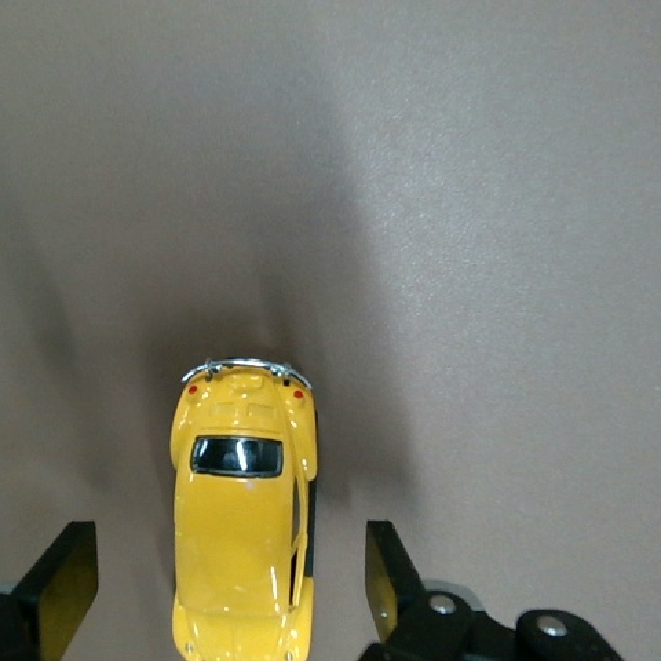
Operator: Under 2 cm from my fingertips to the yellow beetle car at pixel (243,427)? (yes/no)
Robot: No.
